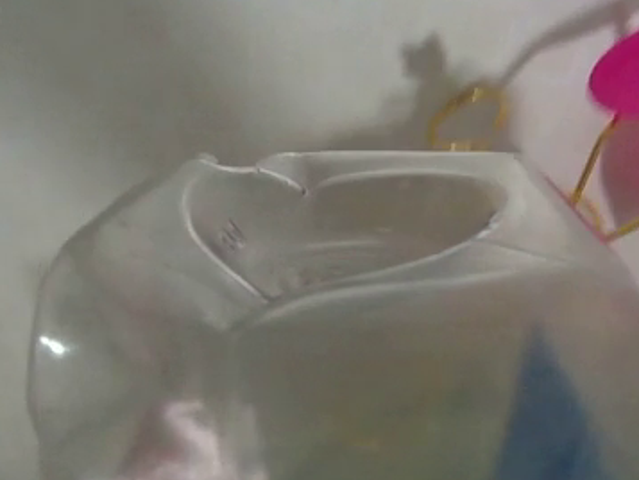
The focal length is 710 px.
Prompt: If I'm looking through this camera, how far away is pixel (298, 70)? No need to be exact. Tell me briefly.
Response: 44 cm, roughly.

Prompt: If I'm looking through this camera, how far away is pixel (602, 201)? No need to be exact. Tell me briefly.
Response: 50 cm, roughly.

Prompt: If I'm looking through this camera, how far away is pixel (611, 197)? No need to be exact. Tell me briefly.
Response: 50 cm, roughly.

